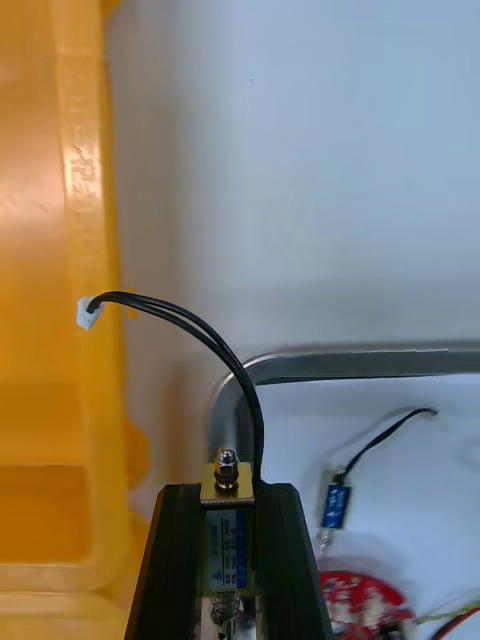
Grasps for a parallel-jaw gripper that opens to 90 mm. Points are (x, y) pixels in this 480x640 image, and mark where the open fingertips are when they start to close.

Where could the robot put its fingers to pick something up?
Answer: [[301, 489], [364, 498]]

